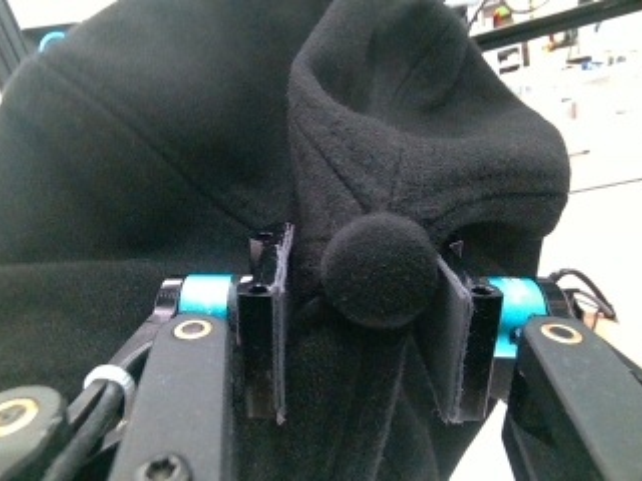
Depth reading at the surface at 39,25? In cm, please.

~90 cm

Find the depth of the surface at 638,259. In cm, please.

~172 cm

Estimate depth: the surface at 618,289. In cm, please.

~158 cm

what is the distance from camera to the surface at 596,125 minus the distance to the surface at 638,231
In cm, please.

~107 cm

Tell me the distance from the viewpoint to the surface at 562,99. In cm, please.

~320 cm

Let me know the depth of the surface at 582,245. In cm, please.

~193 cm

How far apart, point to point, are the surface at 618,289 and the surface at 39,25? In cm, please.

~191 cm

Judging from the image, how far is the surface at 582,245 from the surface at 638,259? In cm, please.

~23 cm

